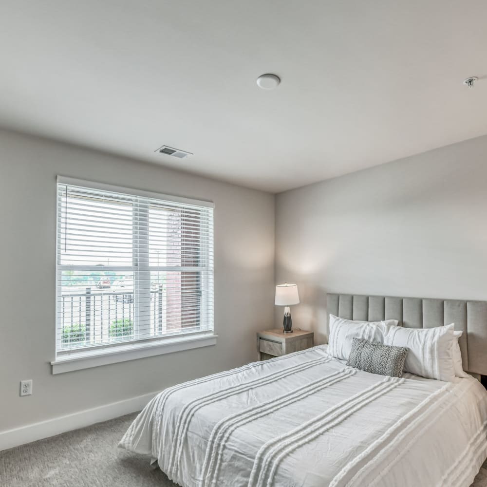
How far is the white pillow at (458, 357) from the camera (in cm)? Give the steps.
Edge pixels: (456, 330), (461, 377)
True size: about 38.2 cm
Apparent size = sqrt((461 - 456)^2 + (377 - 330)^2) = 47 px
Focal length: about 340 px
Distance from the camera = focal length * true size / apparent size = 340 * 38.2 / 47 = 276.3 cm
